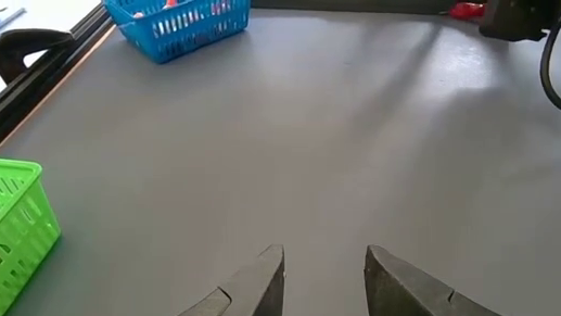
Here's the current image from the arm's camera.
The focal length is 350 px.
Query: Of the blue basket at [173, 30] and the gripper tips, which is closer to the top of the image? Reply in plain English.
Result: The blue basket at [173, 30] is closer to the top edge than the gripper tips.
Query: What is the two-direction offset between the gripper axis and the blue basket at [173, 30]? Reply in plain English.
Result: You'd go 141 millimeters left and 97 millimeters up.
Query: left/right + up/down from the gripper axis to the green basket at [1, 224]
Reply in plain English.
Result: Move 170 millimeters left and 22 millimeters down.
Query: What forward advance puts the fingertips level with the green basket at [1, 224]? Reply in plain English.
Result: 76 millimeters from the fingertips.
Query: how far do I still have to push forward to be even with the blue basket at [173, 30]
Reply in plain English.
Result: I'd say 313 millimeters.
